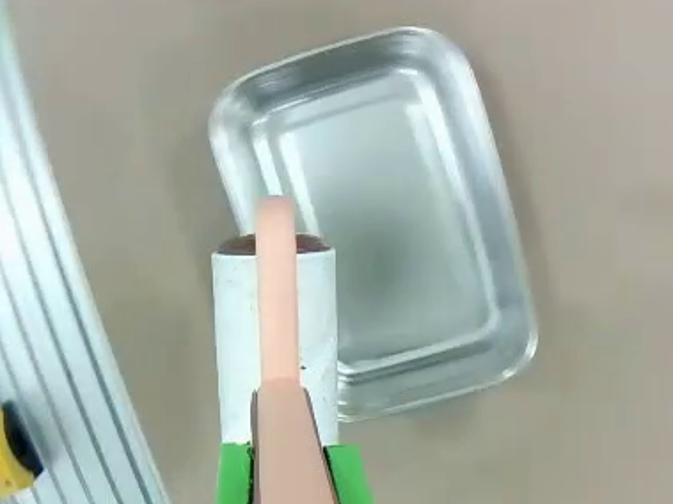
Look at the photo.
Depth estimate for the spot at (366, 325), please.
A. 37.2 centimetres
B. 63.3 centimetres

A. 37.2 centimetres

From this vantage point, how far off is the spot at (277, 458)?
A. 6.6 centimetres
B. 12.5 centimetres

B. 12.5 centimetres

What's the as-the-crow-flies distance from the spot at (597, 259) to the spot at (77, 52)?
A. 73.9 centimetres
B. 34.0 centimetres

B. 34.0 centimetres

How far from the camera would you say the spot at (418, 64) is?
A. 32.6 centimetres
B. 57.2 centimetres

A. 32.6 centimetres

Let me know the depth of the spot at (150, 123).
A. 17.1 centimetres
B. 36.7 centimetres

B. 36.7 centimetres

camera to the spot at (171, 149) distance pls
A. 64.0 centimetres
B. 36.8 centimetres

B. 36.8 centimetres

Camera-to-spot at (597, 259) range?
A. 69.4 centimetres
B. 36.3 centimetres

B. 36.3 centimetres

